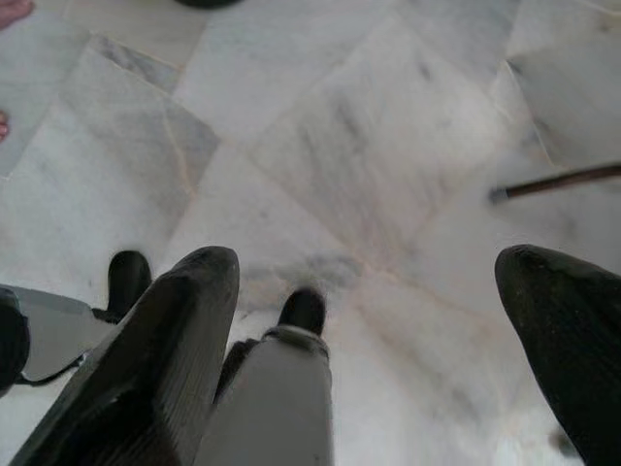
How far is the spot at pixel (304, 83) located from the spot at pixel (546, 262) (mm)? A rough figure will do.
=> 681
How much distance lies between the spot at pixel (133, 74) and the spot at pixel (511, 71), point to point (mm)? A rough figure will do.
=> 685
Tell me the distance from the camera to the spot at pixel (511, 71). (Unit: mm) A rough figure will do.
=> 705
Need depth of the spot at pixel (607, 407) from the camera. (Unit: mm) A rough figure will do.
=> 63
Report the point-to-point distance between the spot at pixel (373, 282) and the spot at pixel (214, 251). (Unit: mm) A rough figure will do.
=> 592
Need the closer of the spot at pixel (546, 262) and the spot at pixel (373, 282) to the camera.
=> spot at pixel (546, 262)
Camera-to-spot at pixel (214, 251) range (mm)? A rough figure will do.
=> 96
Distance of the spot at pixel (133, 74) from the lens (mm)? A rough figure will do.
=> 724
